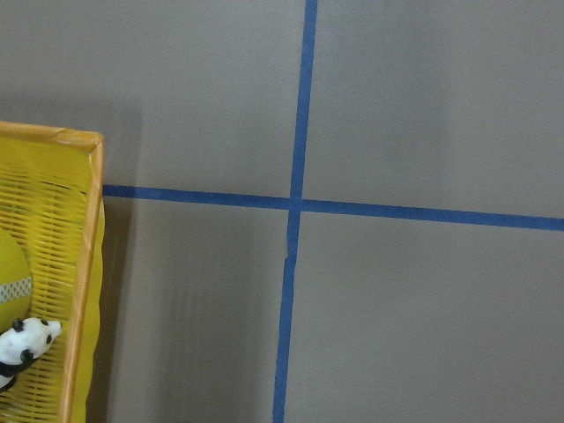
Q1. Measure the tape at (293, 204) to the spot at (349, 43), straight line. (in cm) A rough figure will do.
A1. I'd say 15cm.

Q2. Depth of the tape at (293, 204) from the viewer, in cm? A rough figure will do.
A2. Roughly 35cm.

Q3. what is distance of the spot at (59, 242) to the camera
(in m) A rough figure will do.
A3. I'd say 0.35m.

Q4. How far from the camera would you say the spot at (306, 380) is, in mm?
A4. Close to 340mm.

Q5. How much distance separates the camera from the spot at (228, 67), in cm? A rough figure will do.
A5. Looks like 35cm.

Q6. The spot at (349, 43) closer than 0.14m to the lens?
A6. No.

